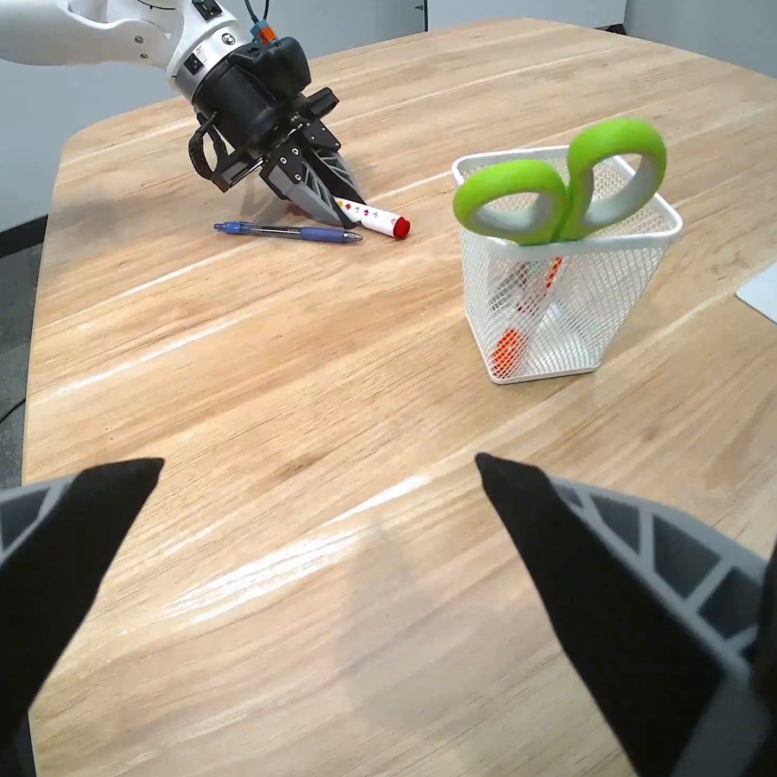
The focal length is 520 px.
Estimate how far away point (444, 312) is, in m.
0.362
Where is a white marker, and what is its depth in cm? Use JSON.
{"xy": [372, 219], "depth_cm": 43.4}
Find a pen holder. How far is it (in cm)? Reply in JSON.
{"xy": [547, 307], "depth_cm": 25.6}
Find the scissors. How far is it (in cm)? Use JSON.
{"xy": [561, 212], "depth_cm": 19.9}
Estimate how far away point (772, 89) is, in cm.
62.3
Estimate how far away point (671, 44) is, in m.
2.211
